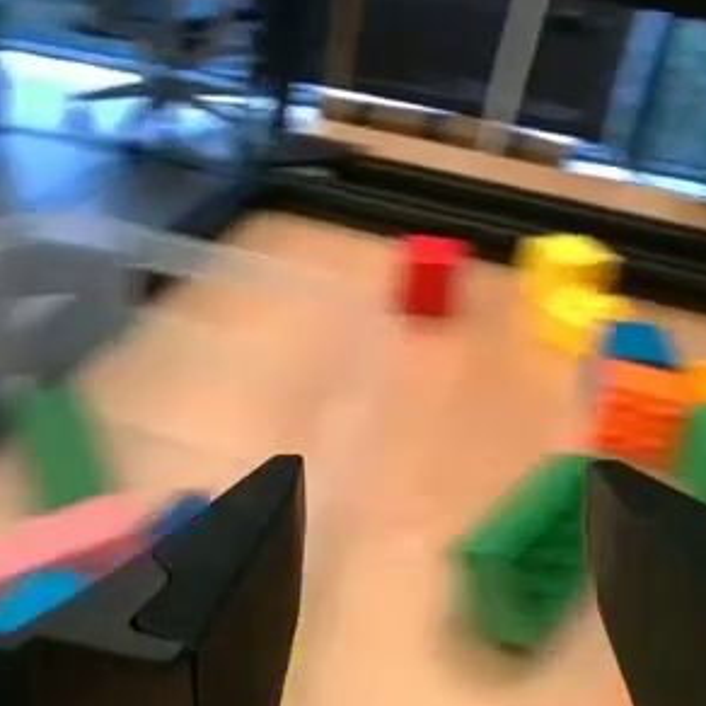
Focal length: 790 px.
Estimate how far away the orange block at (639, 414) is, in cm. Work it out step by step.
True size ≈ 3.2 cm
Edges: (597, 406), (680, 422)
Apparent size = √((680 - 597)² + (422 - 406)²) = 85 px
Depth = focal length × true size / apparent size = 790 × 3.2 / 85 = 29.7 cm
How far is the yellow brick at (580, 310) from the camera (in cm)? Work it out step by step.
True size ≈ 3.7 cm
Edges: (548, 342), (600, 293)
Apparent size = √((600 - 548)² + (342 - 293)²) = 71 px
Depth = focal length × true size / apparent size = 790 × 3.7 / 71 = 41.2 cm
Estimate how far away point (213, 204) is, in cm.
43.9
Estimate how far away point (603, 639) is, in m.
0.244
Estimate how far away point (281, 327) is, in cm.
37.4
